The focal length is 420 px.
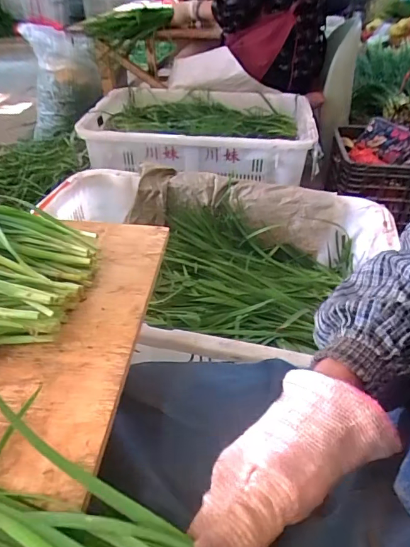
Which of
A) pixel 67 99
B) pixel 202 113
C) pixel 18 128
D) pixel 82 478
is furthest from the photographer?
pixel 18 128

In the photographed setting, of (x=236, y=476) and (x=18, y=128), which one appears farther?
(x=18, y=128)

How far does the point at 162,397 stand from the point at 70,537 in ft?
0.63

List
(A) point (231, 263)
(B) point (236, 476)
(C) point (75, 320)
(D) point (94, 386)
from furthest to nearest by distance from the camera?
(A) point (231, 263) > (C) point (75, 320) > (D) point (94, 386) > (B) point (236, 476)

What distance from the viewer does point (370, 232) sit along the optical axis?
2.804ft

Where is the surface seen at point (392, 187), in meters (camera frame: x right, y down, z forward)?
(0.553, -0.254, 1.235)

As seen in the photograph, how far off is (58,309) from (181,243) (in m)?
0.64

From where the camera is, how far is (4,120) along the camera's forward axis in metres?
2.41

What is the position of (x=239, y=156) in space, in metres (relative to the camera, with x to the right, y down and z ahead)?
(0.095, -0.325, 1.163)

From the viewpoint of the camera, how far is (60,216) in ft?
3.28

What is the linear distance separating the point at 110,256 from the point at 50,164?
1.38 meters

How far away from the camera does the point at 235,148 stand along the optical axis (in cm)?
114.0

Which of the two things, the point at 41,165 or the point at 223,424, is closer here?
the point at 223,424

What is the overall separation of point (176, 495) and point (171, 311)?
444 millimetres

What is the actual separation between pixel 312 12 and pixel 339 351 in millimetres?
1702

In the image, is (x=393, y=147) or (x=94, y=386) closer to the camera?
(x=94, y=386)

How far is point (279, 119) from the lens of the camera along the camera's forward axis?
147.4 cm

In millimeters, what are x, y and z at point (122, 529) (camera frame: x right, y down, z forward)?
(-42, 131, 213)

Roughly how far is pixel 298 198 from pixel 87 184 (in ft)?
1.54

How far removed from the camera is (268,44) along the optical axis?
1.51 meters

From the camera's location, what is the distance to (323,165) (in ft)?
5.01

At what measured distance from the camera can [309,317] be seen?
2.542 ft

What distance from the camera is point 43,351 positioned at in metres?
0.34
